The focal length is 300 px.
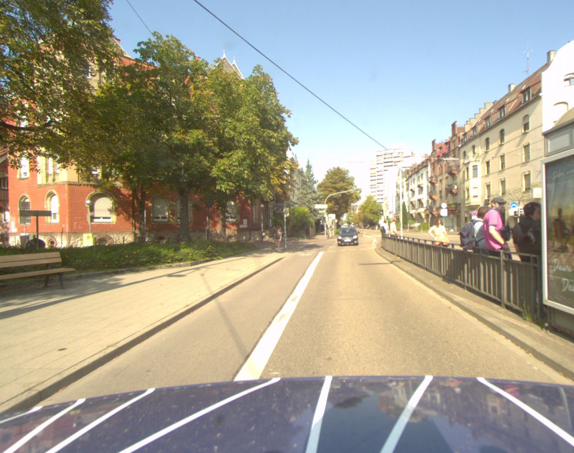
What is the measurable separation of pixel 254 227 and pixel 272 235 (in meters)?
2.13

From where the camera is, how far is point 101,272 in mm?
9695

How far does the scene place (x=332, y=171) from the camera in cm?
5352

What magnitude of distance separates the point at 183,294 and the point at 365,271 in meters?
6.11

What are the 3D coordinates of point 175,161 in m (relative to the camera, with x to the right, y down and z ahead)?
(-5.36, -3.19, 15.59)

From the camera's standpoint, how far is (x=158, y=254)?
37.0ft

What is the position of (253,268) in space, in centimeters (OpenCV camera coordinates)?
(-123, 167, 1209)

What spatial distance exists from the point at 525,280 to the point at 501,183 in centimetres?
4202

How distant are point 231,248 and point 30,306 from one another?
10.6 metres

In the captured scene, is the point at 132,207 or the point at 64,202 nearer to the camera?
the point at 64,202

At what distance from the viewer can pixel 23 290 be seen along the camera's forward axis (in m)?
8.02

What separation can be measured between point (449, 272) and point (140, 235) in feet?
82.2

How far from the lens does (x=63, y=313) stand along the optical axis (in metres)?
6.35

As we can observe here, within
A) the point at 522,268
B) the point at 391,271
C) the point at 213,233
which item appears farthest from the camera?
the point at 213,233

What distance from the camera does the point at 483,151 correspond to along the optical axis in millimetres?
40785

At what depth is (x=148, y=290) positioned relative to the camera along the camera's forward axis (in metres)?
8.26

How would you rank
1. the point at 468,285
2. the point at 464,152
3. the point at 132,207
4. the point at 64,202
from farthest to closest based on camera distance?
the point at 464,152 → the point at 132,207 → the point at 64,202 → the point at 468,285

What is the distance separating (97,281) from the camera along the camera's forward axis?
9336mm

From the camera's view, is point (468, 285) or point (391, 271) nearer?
point (468, 285)

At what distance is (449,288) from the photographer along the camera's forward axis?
668 cm

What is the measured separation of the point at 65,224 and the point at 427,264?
27.9m

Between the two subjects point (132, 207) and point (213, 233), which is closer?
point (132, 207)

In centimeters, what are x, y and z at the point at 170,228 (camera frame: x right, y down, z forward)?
(-1091, 23, 3036)
